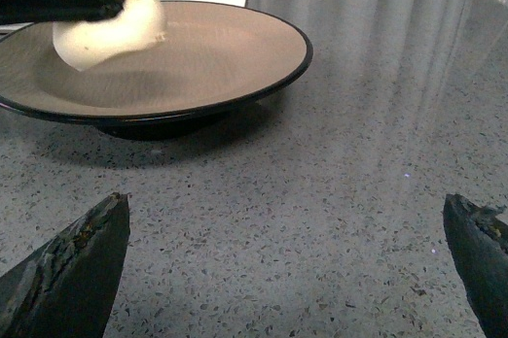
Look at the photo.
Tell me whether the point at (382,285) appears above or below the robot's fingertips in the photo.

Below

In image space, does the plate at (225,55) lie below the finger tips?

No

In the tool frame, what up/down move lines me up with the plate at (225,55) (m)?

Down 0.045 metres

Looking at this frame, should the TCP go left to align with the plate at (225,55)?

Yes

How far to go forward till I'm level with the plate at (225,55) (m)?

0.224 metres

